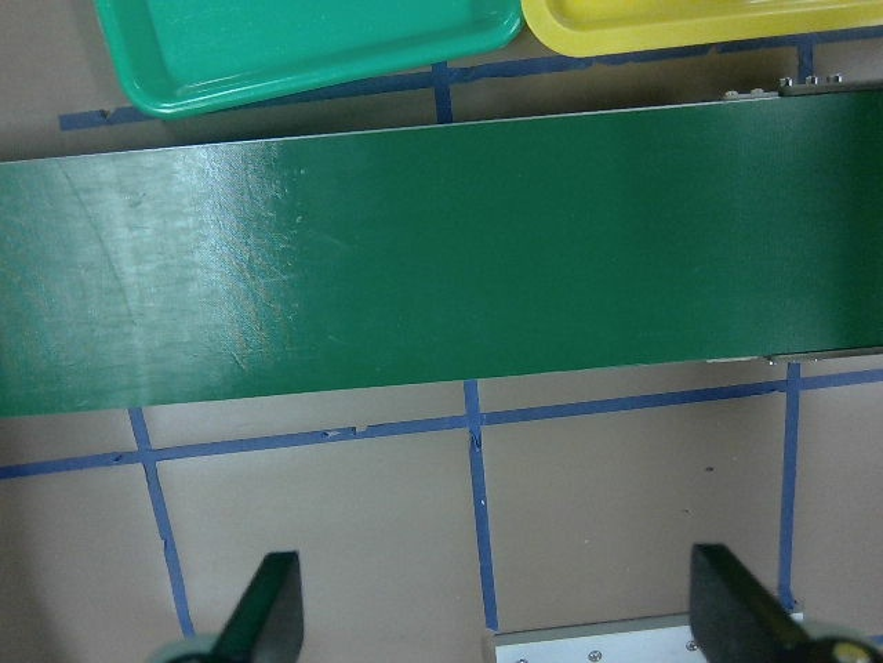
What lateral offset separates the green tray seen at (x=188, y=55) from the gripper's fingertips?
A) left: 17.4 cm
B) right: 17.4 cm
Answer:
A)
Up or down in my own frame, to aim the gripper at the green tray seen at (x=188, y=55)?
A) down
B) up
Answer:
B)
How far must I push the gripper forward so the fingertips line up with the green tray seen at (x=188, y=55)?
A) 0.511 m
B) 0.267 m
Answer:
B)
